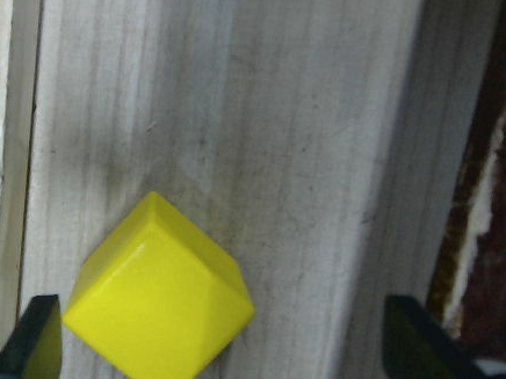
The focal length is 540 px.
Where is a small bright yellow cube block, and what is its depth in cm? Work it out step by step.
Position in the image: (159, 300)
Edge pixels: (107, 359), (212, 241)
Apparent span = sqrt((212 - 107)**2 + (359 - 241)**2) = 158 px
True span ~ 6.1 cm
Depth = focal length * true span / apparent span = 540 * 6.1 / 158 = 20.8 cm
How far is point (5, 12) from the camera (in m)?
0.19
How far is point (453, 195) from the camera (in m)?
0.16
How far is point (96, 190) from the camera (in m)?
0.24
